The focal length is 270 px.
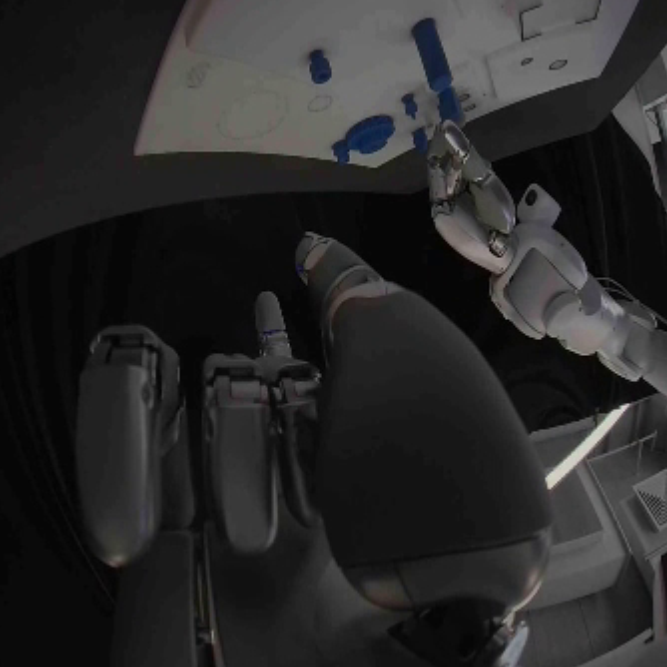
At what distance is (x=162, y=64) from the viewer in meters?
0.106

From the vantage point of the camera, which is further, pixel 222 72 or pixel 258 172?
pixel 258 172

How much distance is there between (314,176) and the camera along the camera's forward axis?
0.404m

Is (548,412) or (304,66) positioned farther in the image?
(548,412)

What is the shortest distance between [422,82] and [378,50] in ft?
0.331

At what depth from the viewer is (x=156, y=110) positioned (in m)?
0.136

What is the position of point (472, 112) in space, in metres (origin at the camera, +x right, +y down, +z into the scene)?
(0.189, -0.243, 0.288)

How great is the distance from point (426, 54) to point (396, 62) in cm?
4.2

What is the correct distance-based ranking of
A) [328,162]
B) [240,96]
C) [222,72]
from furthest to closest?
1. [328,162]
2. [240,96]
3. [222,72]

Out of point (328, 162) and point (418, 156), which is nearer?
point (328, 162)

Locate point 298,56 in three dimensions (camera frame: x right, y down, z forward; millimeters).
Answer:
(-23, -137, 130)

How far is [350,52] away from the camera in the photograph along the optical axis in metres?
0.139

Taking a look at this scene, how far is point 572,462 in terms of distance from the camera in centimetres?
116.0

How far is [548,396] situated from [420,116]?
113.7 centimetres

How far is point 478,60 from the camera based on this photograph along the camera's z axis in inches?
7.05

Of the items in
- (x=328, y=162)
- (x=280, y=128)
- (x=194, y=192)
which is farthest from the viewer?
(x=328, y=162)

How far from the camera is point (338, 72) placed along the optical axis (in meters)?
0.158

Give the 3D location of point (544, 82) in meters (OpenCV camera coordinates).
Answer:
(0.259, -0.248, 0.209)

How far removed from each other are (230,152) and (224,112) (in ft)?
0.235

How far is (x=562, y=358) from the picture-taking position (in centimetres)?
88.8

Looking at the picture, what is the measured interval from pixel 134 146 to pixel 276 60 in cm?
13.1

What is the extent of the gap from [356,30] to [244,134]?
136 millimetres

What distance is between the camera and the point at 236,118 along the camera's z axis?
188mm
